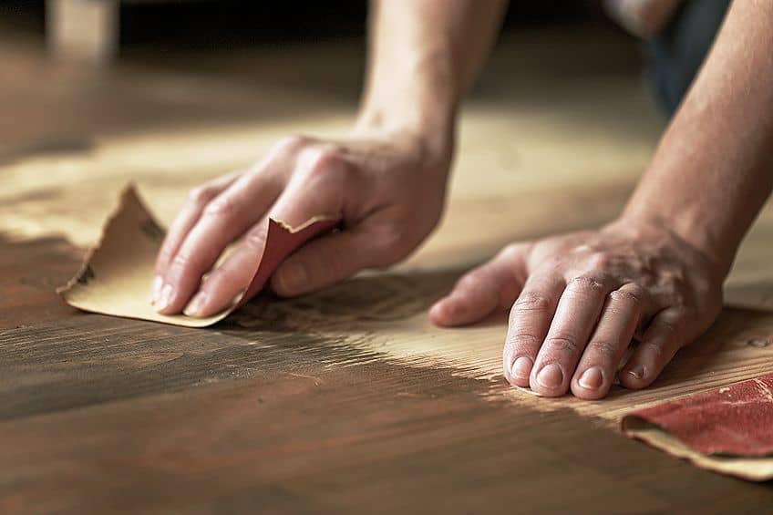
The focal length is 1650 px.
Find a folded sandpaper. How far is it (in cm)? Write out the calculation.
Pixel: (137, 259)
Endpoints: (60, 289), (336, 223)
Span in the image = √((336 - 60)² + (289 - 223)²) = 284 px
Physical span ≈ 13.0 cm
Depth = focal length · physical span / span in the image = 1650 · 13.0 / 284 = 75.5 cm
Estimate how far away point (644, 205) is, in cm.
74.1
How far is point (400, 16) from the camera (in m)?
0.859
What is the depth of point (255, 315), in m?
0.736
